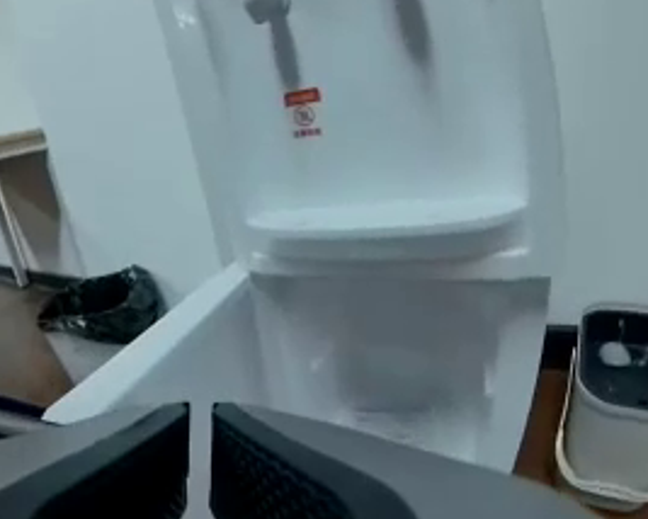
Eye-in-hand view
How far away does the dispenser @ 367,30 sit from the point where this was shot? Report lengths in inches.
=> Around 10.6 inches
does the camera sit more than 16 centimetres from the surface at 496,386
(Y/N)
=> Y
